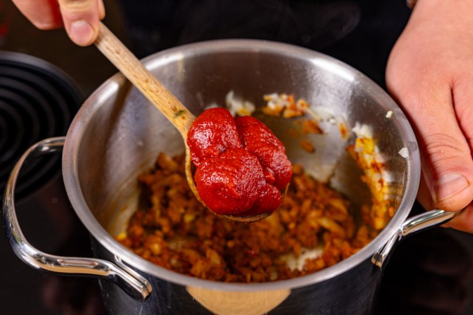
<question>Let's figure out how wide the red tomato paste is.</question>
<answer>55 mm</answer>
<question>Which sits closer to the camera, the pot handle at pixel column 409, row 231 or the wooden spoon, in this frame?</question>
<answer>the pot handle</answer>
